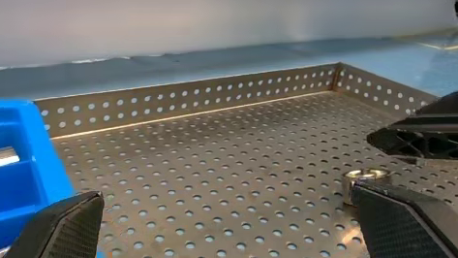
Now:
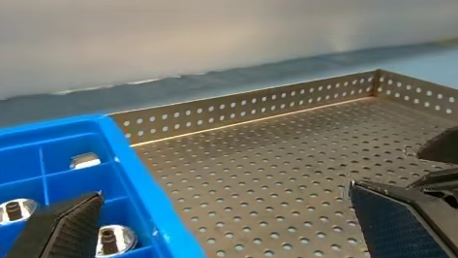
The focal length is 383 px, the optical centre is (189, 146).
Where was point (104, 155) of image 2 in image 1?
[23, 151]
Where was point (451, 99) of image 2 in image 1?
[411, 99]
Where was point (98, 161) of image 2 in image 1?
[16, 158]
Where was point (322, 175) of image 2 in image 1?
[278, 178]
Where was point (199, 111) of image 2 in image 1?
[147, 99]
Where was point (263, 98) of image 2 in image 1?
[218, 87]
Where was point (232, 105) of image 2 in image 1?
[184, 94]
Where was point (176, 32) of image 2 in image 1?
[127, 8]
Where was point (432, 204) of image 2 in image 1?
on the gripper
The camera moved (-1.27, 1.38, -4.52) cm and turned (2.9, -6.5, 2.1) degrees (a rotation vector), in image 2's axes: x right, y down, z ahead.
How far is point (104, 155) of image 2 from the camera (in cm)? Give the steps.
Same point in image 1: (23, 151)
Lens distortion: small
With the camera's turn undone = (23, 151) rotated by (-2.9, 6.5, -2.1) degrees = (73, 175)
Disparity in x = 73 − 104 = -31 px
Pixels from centre = 73 − 189 = -116 px
Depth = (focal length × move right − pixels from centre × move ahead) ÷ disparity = (383 × (-1.27) − (-116) × (-4.52)) ÷ (-31) = (-486.41 − 524.32) ÷ (-31) = -1010.73 ÷ (-31) = 32.6 cm
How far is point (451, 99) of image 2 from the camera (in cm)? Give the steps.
Same point in image 1: (411, 99)
Lens distortion: too large to triangulate
Depth ≈ 46.1 cm
